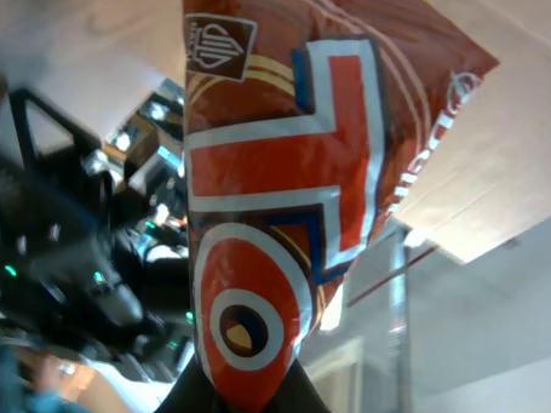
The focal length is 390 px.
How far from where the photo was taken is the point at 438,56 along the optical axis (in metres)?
0.076

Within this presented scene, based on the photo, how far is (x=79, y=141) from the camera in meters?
0.311

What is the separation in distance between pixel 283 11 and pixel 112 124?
593 mm

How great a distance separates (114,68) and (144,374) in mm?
356

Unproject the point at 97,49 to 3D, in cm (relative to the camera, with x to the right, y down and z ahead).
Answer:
(-18.6, -16.4, 39.2)

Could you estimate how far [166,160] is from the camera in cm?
27.7

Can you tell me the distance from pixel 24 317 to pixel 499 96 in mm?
779

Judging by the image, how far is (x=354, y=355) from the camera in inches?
131.61

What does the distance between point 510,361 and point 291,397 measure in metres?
3.323

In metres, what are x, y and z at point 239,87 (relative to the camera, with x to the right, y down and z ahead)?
(-0.006, -0.020, 0.067)

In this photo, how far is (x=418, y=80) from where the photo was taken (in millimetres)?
73

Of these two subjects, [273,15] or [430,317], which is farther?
[430,317]

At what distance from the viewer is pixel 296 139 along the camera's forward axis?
66 mm

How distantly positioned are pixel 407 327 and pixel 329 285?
366.3 cm

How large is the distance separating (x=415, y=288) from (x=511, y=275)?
738mm

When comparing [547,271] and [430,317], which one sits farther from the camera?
[430,317]

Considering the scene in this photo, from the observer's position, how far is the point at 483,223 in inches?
34.13

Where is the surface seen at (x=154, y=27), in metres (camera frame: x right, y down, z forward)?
(-0.170, -0.250, 0.534)

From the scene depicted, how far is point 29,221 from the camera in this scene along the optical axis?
0.717 feet

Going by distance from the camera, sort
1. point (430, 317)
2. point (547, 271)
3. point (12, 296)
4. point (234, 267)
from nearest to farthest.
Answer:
point (234, 267), point (12, 296), point (547, 271), point (430, 317)

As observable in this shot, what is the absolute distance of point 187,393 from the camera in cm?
6.2

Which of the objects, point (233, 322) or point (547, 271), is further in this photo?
point (547, 271)

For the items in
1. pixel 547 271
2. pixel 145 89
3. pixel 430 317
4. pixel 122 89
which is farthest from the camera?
pixel 430 317
